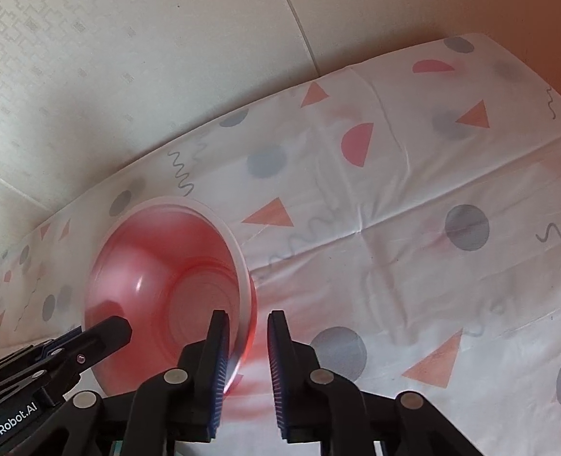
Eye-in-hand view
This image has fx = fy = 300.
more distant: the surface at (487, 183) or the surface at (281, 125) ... the surface at (281, 125)
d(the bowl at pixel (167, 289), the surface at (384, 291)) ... 13.1 centimeters
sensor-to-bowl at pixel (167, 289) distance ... 17.8 centimeters
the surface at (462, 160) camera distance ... 16.2 centimeters
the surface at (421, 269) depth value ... 14.7 centimeters
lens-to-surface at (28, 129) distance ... 22.6 centimeters
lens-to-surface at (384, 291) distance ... 14.9 centimeters
